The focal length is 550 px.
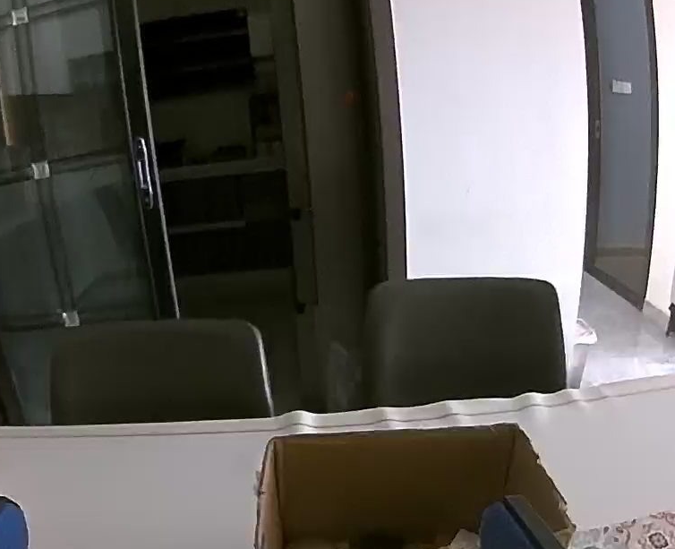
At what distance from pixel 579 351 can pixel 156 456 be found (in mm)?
1842

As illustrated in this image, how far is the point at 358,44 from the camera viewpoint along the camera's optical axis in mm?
1577

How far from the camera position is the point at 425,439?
482 millimetres

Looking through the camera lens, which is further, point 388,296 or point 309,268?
point 309,268

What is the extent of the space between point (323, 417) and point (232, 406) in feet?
0.483

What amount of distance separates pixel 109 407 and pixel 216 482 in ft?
0.918

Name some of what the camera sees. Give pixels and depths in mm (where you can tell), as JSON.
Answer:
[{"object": "open cardboard box", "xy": [404, 543]}, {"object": "table", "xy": [171, 480], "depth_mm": 646}]

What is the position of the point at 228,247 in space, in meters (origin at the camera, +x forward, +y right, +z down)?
(3.457, -0.687, -0.176)

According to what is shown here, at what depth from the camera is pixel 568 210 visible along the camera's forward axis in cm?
164.2

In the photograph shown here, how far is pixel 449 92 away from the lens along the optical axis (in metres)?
1.490

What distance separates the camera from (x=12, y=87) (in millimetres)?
1441

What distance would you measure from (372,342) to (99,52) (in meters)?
1.196

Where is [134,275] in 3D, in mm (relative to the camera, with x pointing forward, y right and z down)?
(1678, -644, -5)

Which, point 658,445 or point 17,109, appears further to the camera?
point 17,109

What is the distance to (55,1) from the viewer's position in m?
1.377

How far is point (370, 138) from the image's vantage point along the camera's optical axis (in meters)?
1.624

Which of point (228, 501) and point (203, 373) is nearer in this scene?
point (228, 501)

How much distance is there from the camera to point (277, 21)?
161.0 cm
